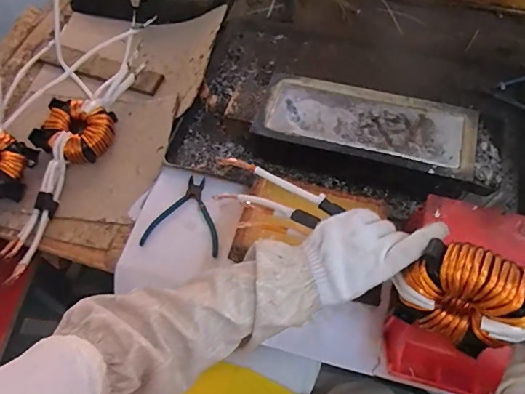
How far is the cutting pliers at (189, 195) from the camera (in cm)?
71.9
